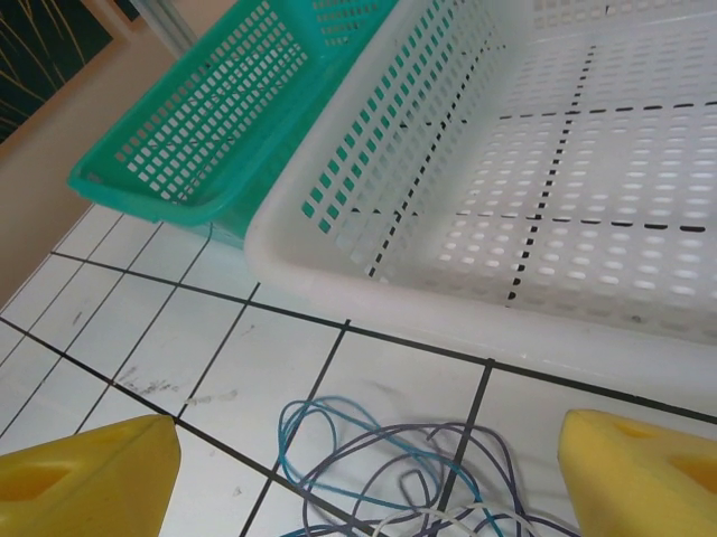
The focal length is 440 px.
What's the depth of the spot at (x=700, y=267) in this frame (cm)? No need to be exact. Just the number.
21
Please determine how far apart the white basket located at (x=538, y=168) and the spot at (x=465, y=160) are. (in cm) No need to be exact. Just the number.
5
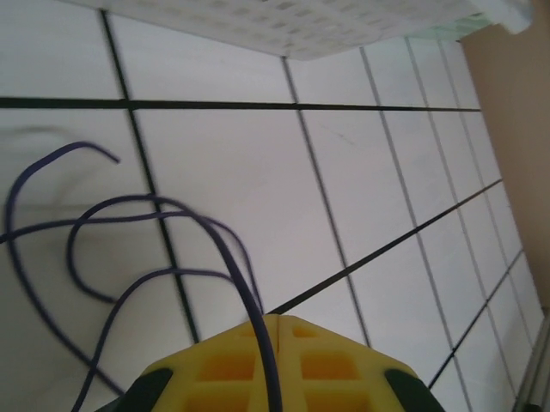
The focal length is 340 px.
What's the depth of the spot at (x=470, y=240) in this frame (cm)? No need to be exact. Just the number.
34
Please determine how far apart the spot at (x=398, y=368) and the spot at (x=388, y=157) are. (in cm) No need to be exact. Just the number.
22
